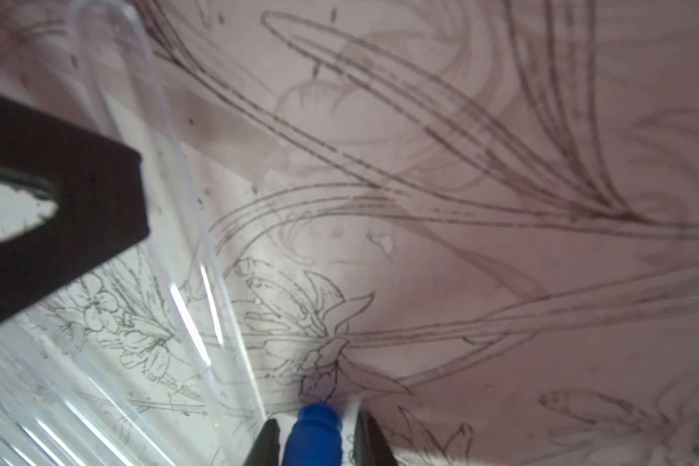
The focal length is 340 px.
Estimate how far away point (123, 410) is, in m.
0.131
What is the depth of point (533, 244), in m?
0.062
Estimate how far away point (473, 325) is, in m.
0.072
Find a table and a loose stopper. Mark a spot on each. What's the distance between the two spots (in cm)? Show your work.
Table: at (520, 267), depth ≈ 6.4 cm
Loose stopper: at (311, 454), depth ≈ 8.0 cm
Difference in the image plane ≈ 5.9 cm
Depth difference = 8.0 − 6.4 = 1.6 cm
Straight-line distance = √(difference in the image plane² + depth difference²) = √(5.9² + 1.6²) = 6.1 cm
